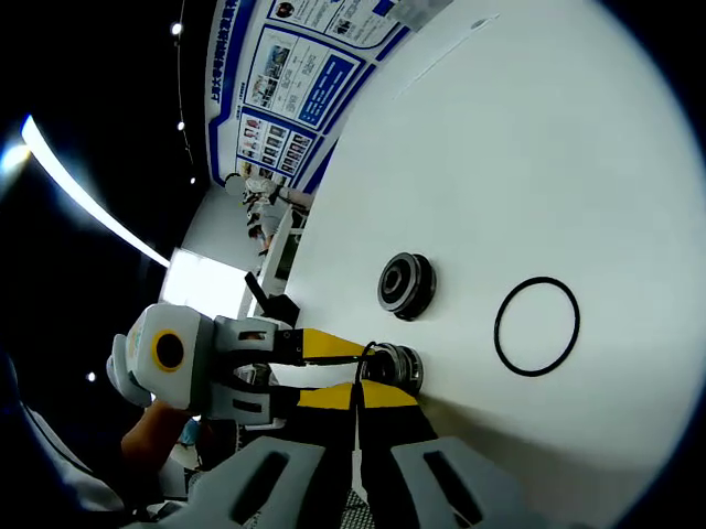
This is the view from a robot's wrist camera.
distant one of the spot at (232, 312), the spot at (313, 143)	spot at (232, 312)
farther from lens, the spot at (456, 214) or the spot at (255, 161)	spot at (255, 161)
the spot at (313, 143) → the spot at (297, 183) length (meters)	1.03
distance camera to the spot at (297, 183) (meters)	3.59
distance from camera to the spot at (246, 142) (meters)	2.68
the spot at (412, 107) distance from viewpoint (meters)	0.28
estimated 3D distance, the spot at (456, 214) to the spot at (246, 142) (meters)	3.54
